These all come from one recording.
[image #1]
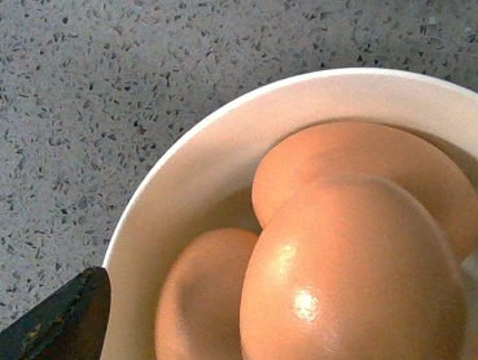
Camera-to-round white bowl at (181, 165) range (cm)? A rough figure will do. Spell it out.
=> Twelve centimetres
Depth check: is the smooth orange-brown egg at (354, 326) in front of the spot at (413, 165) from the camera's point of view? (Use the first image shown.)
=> Yes
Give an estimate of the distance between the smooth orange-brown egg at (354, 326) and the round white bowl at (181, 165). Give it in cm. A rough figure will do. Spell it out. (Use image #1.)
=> Six centimetres
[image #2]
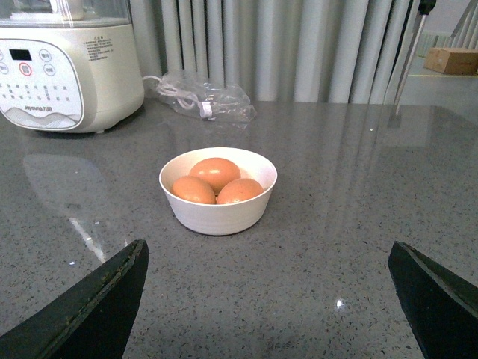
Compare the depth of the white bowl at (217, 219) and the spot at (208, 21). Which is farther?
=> The spot at (208, 21)
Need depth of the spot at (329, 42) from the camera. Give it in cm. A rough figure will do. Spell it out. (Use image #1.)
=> Seventeen centimetres
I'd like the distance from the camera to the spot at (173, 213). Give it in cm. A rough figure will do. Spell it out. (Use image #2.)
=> Thirty centimetres
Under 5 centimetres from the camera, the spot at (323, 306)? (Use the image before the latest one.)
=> No
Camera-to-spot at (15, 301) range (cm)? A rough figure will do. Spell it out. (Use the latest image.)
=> Twenty-three centimetres
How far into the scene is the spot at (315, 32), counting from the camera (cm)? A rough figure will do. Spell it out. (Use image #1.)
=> Seventeen centimetres
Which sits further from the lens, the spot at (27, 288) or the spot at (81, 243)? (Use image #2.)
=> The spot at (81, 243)
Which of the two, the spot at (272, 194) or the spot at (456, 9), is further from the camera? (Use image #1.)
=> The spot at (456, 9)
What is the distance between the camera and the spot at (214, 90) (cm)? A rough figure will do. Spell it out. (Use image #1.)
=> Seventeen centimetres
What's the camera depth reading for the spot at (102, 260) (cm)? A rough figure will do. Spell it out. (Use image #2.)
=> Twenty-six centimetres
